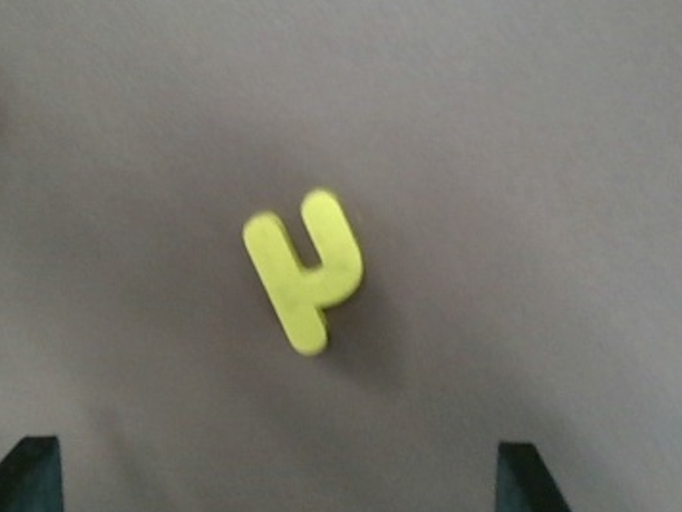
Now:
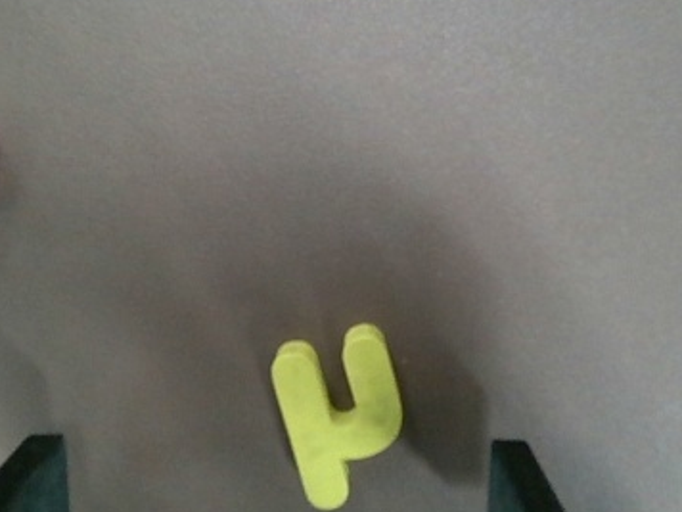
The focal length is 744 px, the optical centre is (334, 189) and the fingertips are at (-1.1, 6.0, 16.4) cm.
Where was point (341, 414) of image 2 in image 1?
[309, 270]
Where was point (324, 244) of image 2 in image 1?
[275, 126]
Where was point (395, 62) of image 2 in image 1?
out of view
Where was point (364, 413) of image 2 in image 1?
[329, 263]
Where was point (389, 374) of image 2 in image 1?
[346, 228]
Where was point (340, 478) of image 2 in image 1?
[317, 324]
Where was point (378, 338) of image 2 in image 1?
[333, 199]
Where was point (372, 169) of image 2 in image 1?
[307, 54]
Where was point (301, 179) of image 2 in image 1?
[247, 72]
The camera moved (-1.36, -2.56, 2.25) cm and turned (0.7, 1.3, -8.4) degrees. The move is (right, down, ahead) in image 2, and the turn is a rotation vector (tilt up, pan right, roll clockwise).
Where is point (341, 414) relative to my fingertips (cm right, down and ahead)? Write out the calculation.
Same point in image 1: (309, 270)
Lens distortion: small
With the camera's turn undone = (309, 270) rotated by (-0.7, -1.3, 8.4) degrees = (280, 274)
Disparity in y = 274 − 414 = -140 px
Pixels from centre = 274 − 189 = 85 px
Depth = (focal length × move down − pixels from centre × move ahead) ÷ disparity = (744 × (-2.56) − 85 × 2.25) ÷ (-140) = (-1904.64 − 191.25) ÷ (-140) = -2095.89 ÷ (-140) = 15.0 cm
Right of the camera = (x − centre x) × depth ÷ focal length = (341 − 334) × 15.0 ÷ 744 = 0.1 cm
Down from the camera = (y − centre y) × depth ÷ focal length = (414 − 189) × 15.0 ÷ 744 = 4.5 cm
From the fingertips = (right, down, depth) − fingertips = (0.1, 4.5, 15.0) − (-1.1, 6.0, 16.4) = (1.2, -1.5, -1.4) cm
Would the fingertips close on that exact spot? maybe
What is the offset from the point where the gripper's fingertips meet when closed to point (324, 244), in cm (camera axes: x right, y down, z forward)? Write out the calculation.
Same point in image 1: (275, 126)
Lens distortion: small
With the camera's turn undone = (275, 126) rotated by (-0.7, -1.3, 8.4) degrees = (267, 126)
Disparity in y = 126 − 244 = -118 px
Pixels from centre = 126 − 189 = -63 px
Depth = (focal length × move down − pixels from centre × move ahead) ÷ disparity = (744 × (-2.56) − (-63) × 2.25) ÷ (-118) = (-1904.64 − (-141.75)) ÷ (-118) = -1762.89 ÷ (-118) = 14.9 cm
Right of the camera = (x − centre x) × depth ÷ focal length = (324 − 334) × 14.9 ÷ 744 = -0.2 cm
Down from the camera = (y − centre y) × depth ÷ focal length = (244 − 189) × 14.9 ÷ 744 = 1.1 cm
From the fingertips = (right, down, depth) − fingertips = (-0.2, 1.1, 14.9) − (-1.1, 6.0, 16.4) = (0.9, -4.9, -1.5) cm
Would the fingertips close on that exact spot? no
